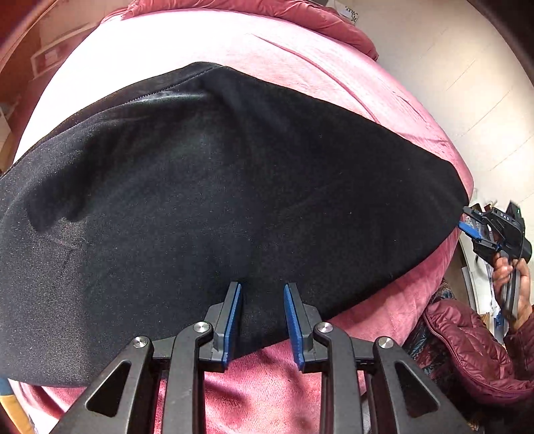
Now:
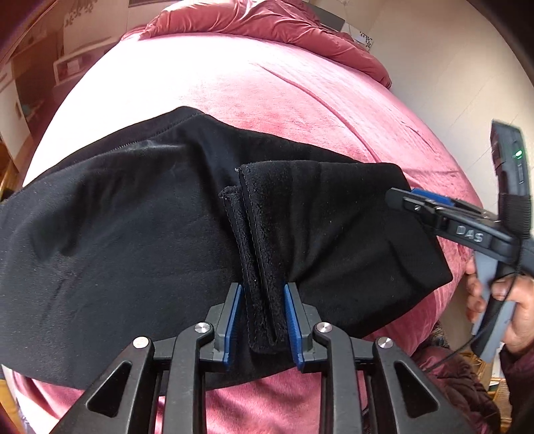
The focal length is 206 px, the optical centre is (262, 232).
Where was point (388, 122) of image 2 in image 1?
[380, 90]
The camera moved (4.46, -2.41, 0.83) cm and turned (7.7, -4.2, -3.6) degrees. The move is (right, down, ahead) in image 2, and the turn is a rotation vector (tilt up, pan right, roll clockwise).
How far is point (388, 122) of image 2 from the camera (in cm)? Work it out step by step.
Match in image 1: (380, 90)
Lens distortion: too large to triangulate
Depth by eye ≈ 41.1 cm
